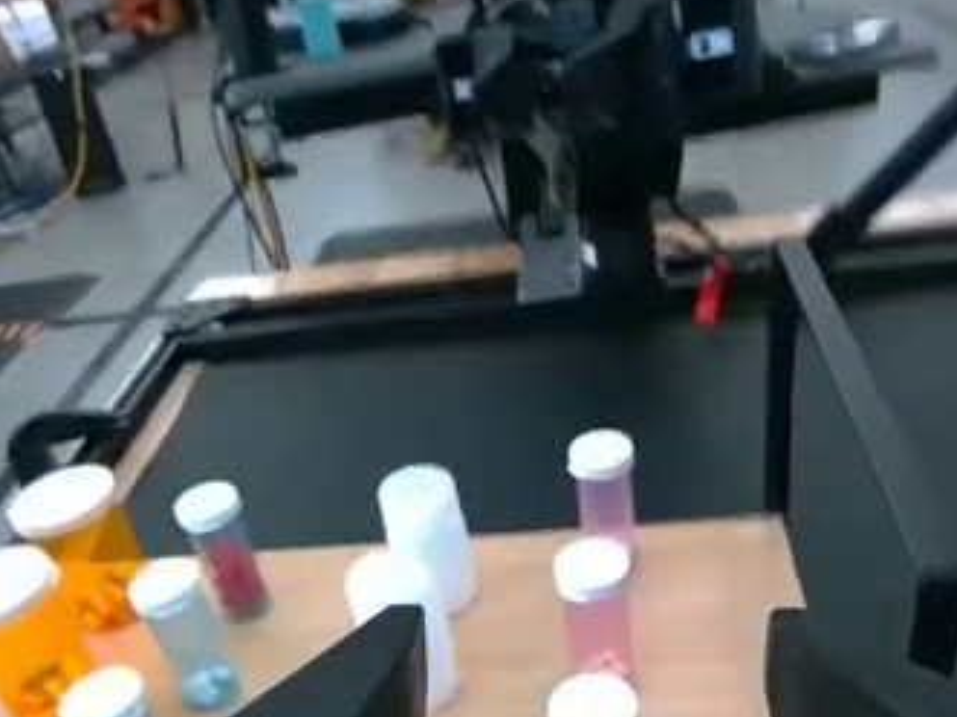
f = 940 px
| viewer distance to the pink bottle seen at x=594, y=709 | 11.0 in |
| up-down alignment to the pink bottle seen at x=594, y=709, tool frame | 4.1 in down |
